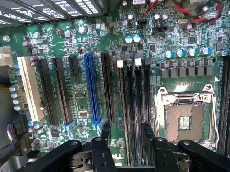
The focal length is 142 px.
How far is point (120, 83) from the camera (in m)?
0.177
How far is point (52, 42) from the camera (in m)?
0.177
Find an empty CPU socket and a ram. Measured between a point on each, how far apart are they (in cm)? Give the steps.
Empty CPU socket: at (185, 120), depth: about 18.5 cm
Ram: at (123, 107), depth: about 18.5 cm
Gap in the image plane: about 8.3 cm
Depth gap = 18.5 - 18.5 = 0.0 cm
Total distance = sqrt(gap in the image plane^2 + depth gap^2) = sqrt(8.3^2 + 0.0^2) = 8.3 cm
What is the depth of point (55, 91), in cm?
19.1
